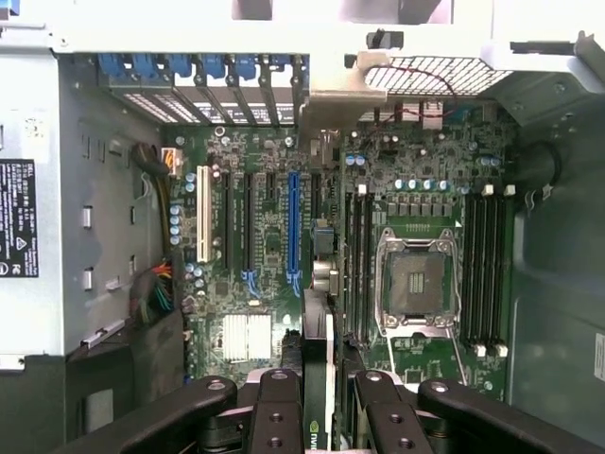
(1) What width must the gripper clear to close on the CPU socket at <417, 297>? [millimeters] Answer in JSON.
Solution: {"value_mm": 77}
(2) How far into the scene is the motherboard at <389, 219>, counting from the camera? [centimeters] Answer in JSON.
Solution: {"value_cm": 34.6}
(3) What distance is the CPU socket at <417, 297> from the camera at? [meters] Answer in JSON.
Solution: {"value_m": 0.348}
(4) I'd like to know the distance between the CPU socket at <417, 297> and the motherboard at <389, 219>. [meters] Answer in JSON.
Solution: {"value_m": 0.077}
